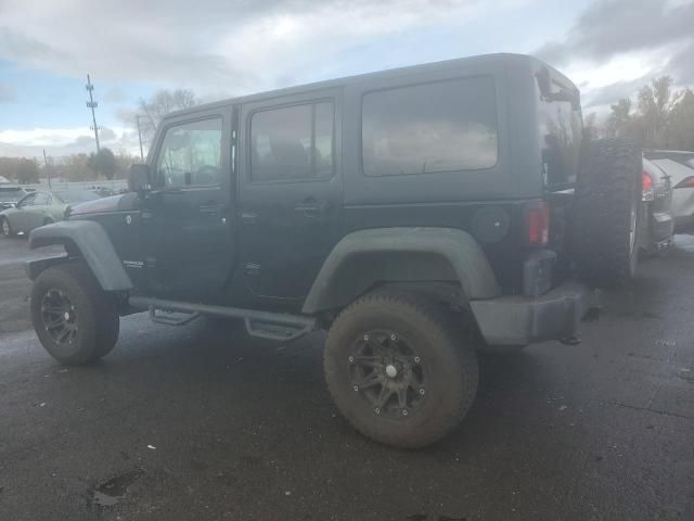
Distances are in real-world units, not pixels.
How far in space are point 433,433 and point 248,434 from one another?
116 centimetres

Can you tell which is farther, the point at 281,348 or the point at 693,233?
the point at 693,233

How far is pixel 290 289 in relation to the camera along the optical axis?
12.3 ft

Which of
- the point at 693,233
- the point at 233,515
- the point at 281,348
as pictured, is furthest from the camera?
the point at 693,233

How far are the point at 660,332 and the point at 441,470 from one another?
3.24 m

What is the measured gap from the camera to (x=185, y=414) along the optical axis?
146 inches

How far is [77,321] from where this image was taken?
464cm

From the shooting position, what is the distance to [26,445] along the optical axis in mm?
3348

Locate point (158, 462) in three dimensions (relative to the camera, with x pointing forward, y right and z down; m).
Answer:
(3.08, -1.07, 1.15)

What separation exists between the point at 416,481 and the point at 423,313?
873mm

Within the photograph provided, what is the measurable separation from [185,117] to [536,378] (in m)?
3.36

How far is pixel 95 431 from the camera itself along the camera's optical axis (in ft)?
11.5

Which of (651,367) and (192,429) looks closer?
(192,429)

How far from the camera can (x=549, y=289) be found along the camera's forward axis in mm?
3070

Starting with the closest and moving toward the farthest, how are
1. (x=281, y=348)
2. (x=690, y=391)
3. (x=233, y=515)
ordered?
(x=233, y=515) < (x=690, y=391) < (x=281, y=348)

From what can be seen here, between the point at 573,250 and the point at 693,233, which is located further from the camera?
the point at 693,233

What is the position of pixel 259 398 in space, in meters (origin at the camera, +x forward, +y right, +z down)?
(3.95, -0.63, 1.00)

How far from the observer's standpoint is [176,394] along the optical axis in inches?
161

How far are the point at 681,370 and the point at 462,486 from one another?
2398 mm

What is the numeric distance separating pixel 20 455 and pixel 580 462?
3212 mm

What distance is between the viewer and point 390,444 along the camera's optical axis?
314cm

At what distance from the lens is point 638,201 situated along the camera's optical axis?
361 centimetres

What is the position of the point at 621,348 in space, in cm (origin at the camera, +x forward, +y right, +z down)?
(466, 236, 76)
